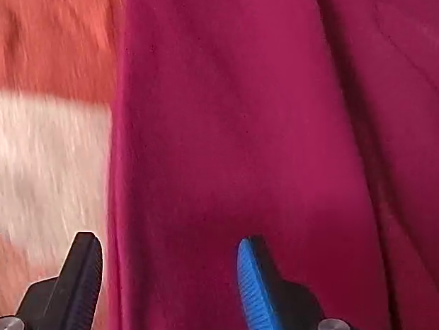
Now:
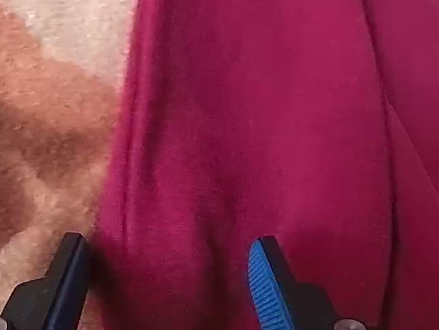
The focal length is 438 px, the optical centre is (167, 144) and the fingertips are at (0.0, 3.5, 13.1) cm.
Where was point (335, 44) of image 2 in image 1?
[319, 168]
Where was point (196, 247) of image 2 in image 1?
out of view
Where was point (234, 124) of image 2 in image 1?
[220, 283]
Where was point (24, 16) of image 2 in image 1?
[6, 227]
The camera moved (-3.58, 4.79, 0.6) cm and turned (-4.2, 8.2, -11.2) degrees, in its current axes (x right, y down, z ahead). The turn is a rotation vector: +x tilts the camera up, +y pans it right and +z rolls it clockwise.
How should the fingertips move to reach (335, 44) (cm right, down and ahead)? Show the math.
In image 1: (319, 168)
Lens distortion: too large to triangulate
Estimated depth ~ 17.3 cm
Right of the camera ~ 7.1 cm
Down from the camera ~ -4.3 cm
From the fingertips = (right, down, depth) - fingertips = (7.1, -4.3, 17.3) - (0.0, 3.5, 13.1) = (7.1, -7.8, 4.2) cm
Between the fingers? no
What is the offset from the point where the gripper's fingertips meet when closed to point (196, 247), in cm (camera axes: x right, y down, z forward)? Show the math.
In image 1: out of view, so can't triangulate
Estimated depth ~ 13.5 cm
Right of the camera = (x - centre x) * depth / focal length = (196 - 167) * 13.5 / 438 = 0.9 cm
Down from the camera = (y - centre y) * depth / focal length = (247 - 144) * 13.5 / 438 = 3.2 cm
From the fingertips = (right, down, depth) - fingertips = (0.9, 3.2, 13.5) - (0.0, 3.5, 13.1) = (0.9, -0.3, 0.4) cm
Between the fingers? yes
